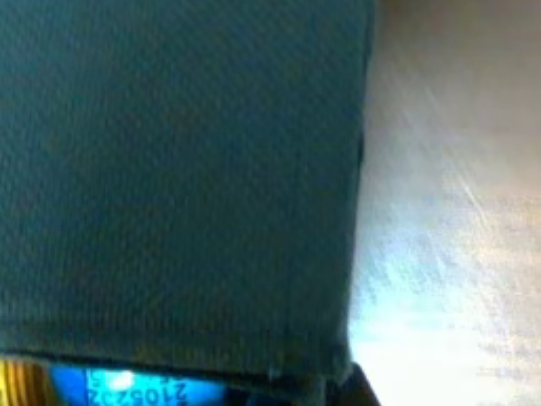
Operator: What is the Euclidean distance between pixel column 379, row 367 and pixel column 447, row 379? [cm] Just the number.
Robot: 1.6
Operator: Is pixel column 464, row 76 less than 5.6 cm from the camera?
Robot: nope
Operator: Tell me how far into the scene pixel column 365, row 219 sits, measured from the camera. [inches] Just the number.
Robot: 5.9
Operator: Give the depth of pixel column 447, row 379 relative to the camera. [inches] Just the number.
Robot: 6.4
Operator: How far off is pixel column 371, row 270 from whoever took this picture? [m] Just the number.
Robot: 0.154
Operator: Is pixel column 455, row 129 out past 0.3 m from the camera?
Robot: nope
